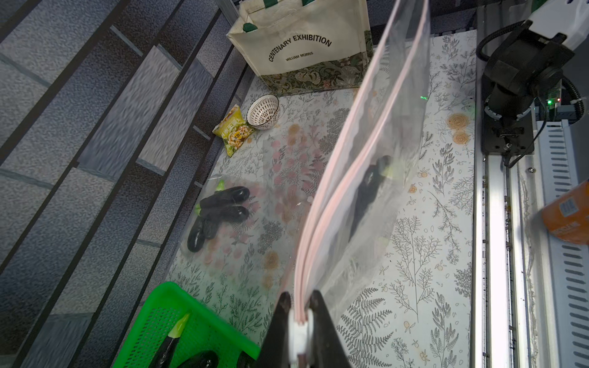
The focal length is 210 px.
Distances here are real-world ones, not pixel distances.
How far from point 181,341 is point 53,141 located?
492mm

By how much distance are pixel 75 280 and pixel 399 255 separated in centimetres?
69.5

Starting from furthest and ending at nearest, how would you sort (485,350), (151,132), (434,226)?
(151,132), (434,226), (485,350)

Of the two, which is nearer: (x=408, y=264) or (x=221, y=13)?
(x=408, y=264)

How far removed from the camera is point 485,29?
1.651 ft

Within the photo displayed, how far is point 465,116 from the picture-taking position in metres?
0.442

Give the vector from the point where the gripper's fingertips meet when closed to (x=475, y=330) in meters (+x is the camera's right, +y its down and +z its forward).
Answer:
(0.270, 0.160, 0.218)

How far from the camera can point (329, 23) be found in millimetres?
478

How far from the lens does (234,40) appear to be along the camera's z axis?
0.558 metres

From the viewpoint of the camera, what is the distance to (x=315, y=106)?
632 millimetres

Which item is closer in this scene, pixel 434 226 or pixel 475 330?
pixel 475 330

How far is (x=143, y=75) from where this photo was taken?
547mm

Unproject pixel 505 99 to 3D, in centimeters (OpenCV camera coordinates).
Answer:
(37.3, -14.0, 37.1)

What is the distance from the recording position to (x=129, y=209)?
54.4cm

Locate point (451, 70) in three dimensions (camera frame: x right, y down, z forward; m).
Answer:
(0.369, -0.254, 0.497)

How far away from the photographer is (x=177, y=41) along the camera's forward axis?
0.613 meters

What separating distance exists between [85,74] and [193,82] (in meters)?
0.261

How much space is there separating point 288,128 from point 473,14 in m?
0.558

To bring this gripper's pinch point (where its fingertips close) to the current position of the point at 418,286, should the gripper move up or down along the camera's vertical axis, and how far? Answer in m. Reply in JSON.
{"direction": "down", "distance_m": 0.120}

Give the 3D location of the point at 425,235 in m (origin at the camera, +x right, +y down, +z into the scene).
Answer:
(0.238, 0.092, 0.387)

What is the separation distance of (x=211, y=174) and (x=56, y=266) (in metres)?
0.393

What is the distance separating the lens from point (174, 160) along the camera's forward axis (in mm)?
635

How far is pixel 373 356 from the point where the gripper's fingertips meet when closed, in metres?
0.360

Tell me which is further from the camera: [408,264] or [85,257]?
[85,257]

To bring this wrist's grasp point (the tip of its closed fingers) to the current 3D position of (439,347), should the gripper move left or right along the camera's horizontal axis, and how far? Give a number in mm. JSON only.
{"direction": "right", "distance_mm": 220}

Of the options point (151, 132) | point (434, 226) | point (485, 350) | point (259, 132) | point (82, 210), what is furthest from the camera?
point (259, 132)

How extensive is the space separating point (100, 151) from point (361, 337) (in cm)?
67.1
